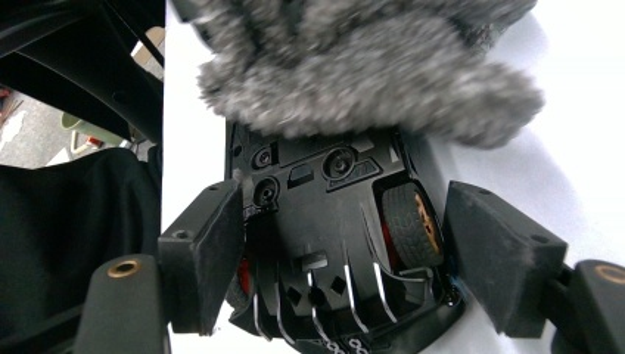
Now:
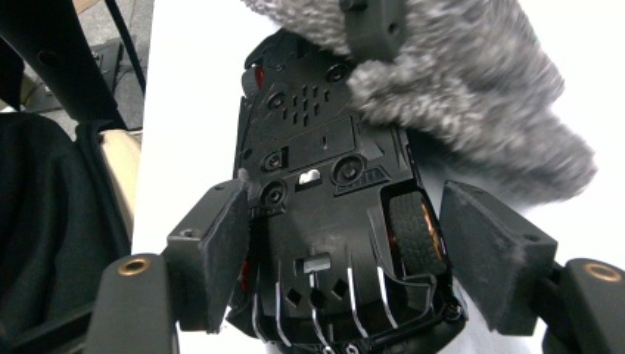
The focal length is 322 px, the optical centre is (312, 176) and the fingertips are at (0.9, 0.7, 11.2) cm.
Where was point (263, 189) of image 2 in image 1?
[255, 187]
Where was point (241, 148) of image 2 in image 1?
[230, 145]
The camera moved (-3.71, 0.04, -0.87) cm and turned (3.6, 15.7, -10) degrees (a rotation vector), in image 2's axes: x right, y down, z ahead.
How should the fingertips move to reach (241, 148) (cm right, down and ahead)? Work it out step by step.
In image 1: (230, 145)
Lens distortion: small
Without the rotation = (230, 145) rotated by (-3.6, -15.7, 10) degrees = (133, 139)
Shift in x = 133 - 241 = -108 px
Pixels from centre = 133 - 312 = -179 px
Depth = (focal length * move right - pixels from centre * move ahead) / shift = (322 * (-3.71) - (-179) * (-0.87)) / (-108) = (-1194.62 - 155.73) / (-108) = -1350.35 / (-108) = 12.5 cm
Right of the camera = (x - centre x) * depth / focal length = (241 - 312) * 12.5 / 322 = -2.8 cm
Down from the camera = (y - centre y) * depth / focal length = (148 - 176) * 12.5 / 322 = -1.1 cm
From the fingertips = (right, down, depth) - fingertips = (-2.8, -1.1, 12.5) - (0.9, 0.7, 11.2) = (-3.7, -1.8, 1.3) cm
Between the fingers? no
